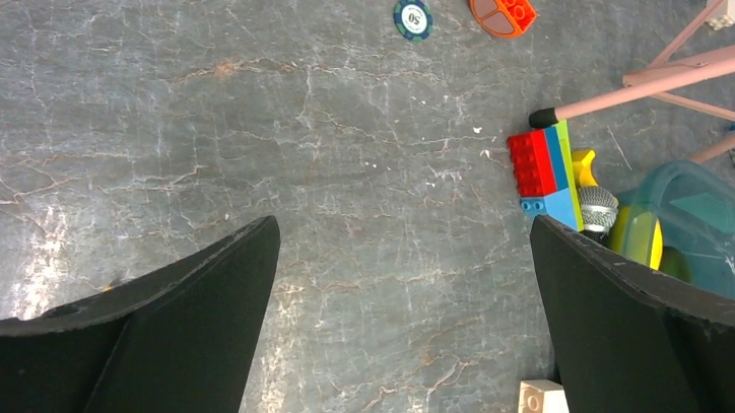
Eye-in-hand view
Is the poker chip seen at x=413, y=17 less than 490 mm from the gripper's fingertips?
Yep.

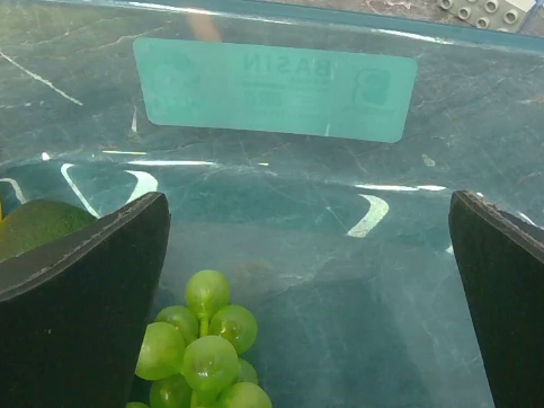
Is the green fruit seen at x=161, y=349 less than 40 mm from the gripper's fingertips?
Nope.

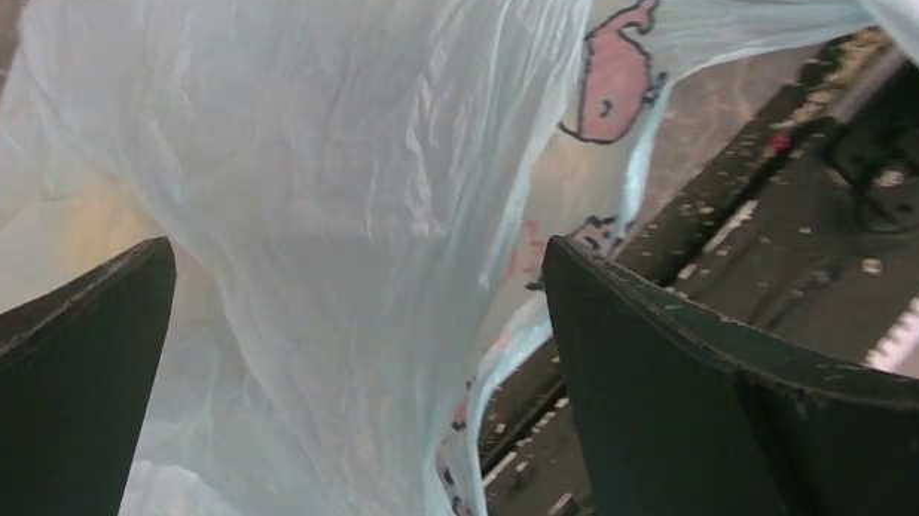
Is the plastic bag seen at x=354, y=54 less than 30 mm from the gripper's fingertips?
Nope.

